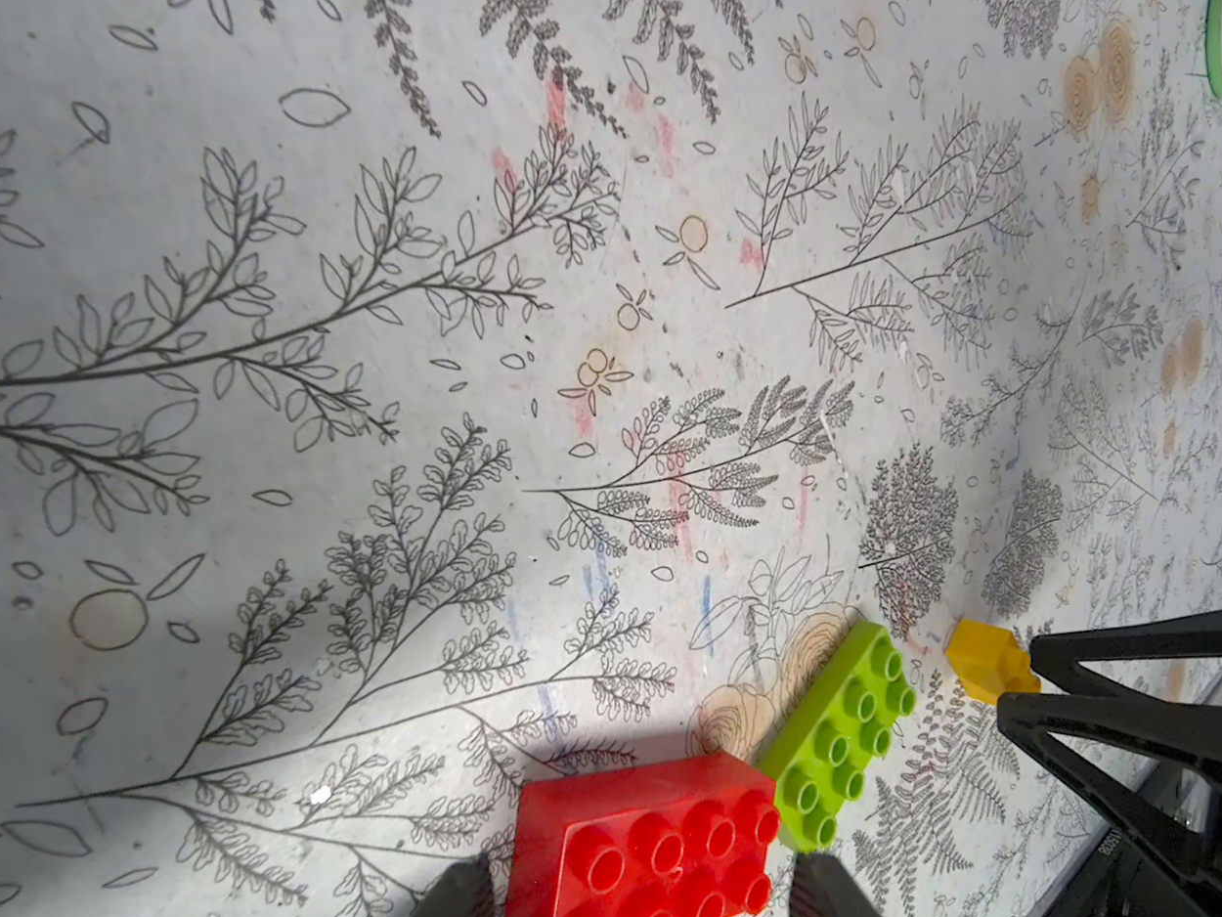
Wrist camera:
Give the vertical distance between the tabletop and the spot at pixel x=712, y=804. 0.018 meters
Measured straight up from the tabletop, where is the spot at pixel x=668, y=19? 0.000 meters
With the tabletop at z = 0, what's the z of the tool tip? 0.054 meters
